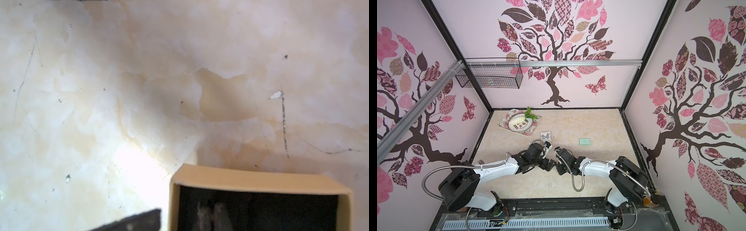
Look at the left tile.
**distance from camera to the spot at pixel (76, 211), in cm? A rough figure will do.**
The spot at pixel (76, 211) lies at roughly 15 centimetres from the camera.

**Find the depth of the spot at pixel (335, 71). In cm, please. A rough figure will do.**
The spot at pixel (335, 71) sits 10 centimetres from the camera.

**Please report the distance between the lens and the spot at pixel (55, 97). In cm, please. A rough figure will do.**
From where the picture was taken, the spot at pixel (55, 97) is about 16 centimetres away.

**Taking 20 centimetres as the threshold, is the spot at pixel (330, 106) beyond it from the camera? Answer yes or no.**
No

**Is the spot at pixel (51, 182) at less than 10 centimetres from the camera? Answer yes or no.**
No

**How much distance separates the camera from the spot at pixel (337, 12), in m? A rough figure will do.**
The estimated depth of the spot at pixel (337, 12) from the camera is 0.10 metres.

